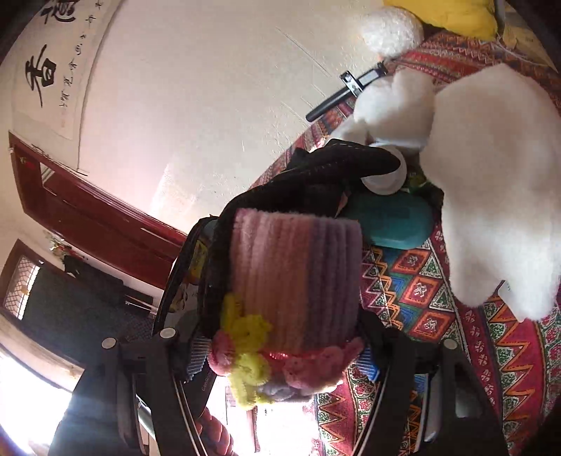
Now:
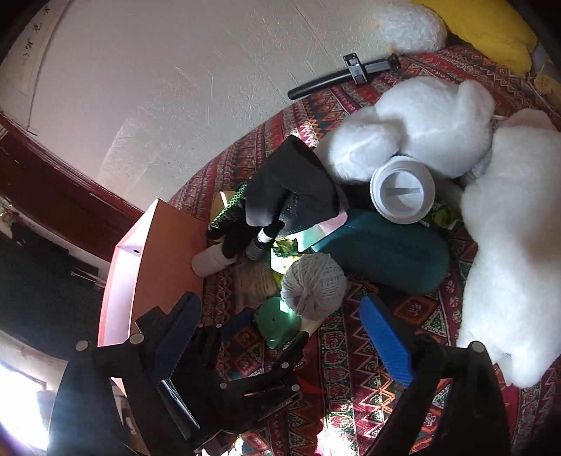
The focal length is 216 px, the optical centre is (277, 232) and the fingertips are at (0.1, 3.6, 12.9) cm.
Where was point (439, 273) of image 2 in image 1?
[428, 227]
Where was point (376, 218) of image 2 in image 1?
[371, 195]
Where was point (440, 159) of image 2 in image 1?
[399, 139]
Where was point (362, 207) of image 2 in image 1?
[358, 191]
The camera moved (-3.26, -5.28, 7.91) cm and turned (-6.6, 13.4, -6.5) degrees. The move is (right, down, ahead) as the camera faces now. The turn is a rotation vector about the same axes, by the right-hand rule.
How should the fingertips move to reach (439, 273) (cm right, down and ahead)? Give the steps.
Same point in image 1: (428, 227)
Lens distortion: too large to triangulate
Depth ≈ 14.6 cm
Right of the camera ≈ 14.2 cm
Down from the camera ≈ 3.6 cm
From the fingertips = (right, down, depth) - fingertips = (14.2, 3.6, 14.6) - (0.1, 3.6, 12.9) = (14.1, 0.0, 1.7) cm
Between the fingers? no
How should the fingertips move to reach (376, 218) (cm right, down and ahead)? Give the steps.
Same point in image 1: (371, 195)
Lens distortion: small
Without the rotation = (371, 195) rotated by (6.6, -13.4, 6.5) degrees = (322, 180)
Shift in x = 322 - 376 = -54 px
Pixels from centre = 322 - 277 = 45 px
Depth = (focal length * move right - pixels from centre * move ahead) / shift = (216 * (-3.26) - 45 * 7.91) / (-54) = (-704.16 - 355.95) / (-54) = -1060.11 / (-54) = 19.6 cm
Right of the camera ≈ 9.8 cm
Down from the camera ≈ -1.3 cm
From the fingertips = (right, down, depth) - fingertips = (9.8, -1.3, 19.6) - (0.1, 3.6, 12.9) = (9.7, -4.9, 6.7) cm
Between the fingers? no
